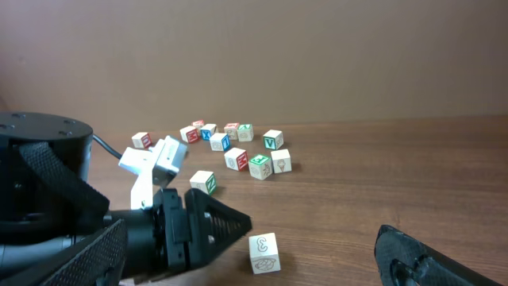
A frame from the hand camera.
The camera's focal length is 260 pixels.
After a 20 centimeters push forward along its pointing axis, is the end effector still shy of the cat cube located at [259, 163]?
yes
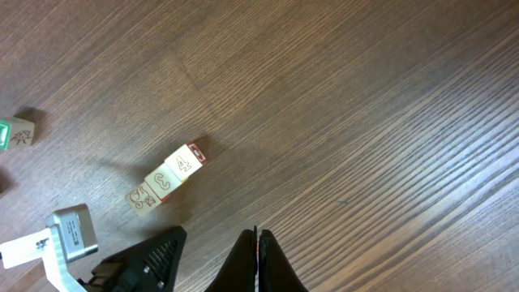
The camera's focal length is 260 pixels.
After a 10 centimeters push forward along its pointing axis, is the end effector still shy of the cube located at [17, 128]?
yes
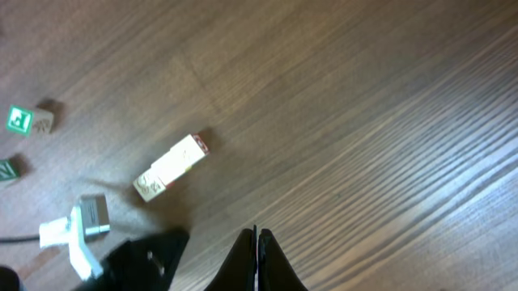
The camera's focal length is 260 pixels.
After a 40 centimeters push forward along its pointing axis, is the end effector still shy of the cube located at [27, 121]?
no
